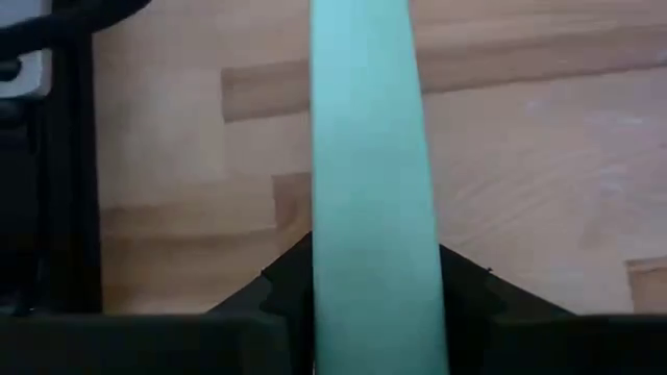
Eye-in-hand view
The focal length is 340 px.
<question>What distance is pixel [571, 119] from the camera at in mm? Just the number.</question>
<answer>128</answer>
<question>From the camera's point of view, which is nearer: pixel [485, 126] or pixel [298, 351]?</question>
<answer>pixel [298, 351]</answer>
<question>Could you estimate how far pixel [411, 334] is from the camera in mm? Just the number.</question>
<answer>72</answer>
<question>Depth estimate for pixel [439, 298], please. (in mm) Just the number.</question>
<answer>74</answer>
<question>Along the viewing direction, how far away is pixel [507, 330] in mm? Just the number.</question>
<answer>54</answer>
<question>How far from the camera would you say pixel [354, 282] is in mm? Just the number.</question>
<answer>75</answer>
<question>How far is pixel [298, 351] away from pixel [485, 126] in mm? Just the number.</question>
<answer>109</answer>
